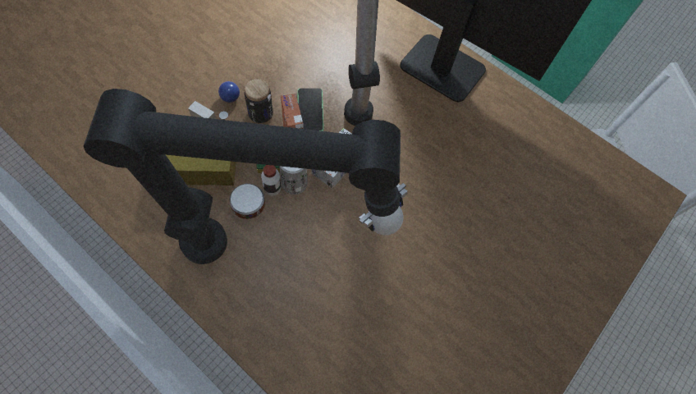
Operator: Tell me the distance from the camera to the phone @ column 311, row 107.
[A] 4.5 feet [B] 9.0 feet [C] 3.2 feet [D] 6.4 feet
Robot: A
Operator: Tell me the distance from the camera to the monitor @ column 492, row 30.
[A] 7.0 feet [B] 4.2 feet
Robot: B
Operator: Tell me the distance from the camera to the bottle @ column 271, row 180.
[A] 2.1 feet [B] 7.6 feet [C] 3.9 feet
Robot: C
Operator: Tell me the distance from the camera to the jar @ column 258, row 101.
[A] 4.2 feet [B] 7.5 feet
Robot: A
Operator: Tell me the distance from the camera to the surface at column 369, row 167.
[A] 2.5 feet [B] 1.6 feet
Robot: A
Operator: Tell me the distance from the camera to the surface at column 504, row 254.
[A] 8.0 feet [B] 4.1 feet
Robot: B
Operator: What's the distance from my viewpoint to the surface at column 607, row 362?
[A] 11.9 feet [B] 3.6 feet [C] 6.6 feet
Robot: C
